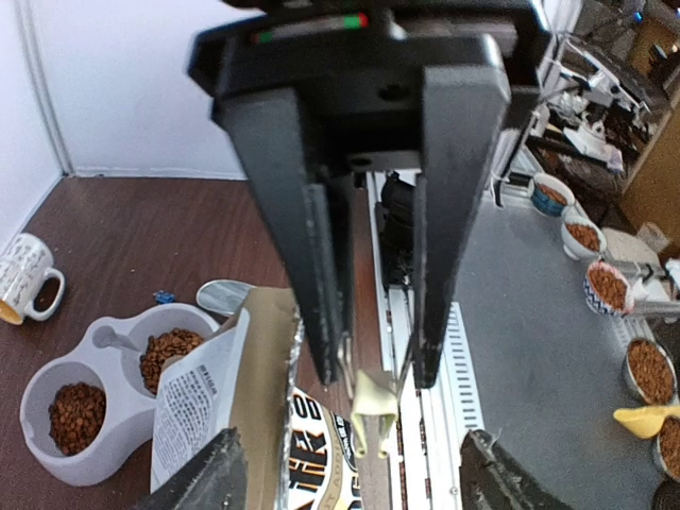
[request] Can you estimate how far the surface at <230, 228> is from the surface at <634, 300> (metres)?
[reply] 0.801 metres.
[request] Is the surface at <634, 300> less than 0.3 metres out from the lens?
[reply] No.
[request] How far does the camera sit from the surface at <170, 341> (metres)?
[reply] 0.404 metres.
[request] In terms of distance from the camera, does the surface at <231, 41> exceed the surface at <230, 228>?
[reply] No.
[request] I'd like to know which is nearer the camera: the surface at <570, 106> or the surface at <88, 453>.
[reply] The surface at <88, 453>.
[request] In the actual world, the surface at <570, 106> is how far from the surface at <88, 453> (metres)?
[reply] 1.389 metres.
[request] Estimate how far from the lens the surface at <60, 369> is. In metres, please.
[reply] 0.331 metres.
